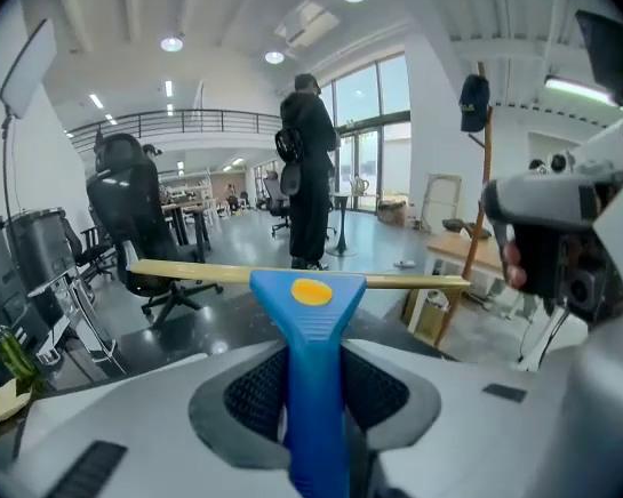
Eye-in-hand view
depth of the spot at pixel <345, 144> Roughly 4.791 m.
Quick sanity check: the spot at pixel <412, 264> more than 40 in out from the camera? yes
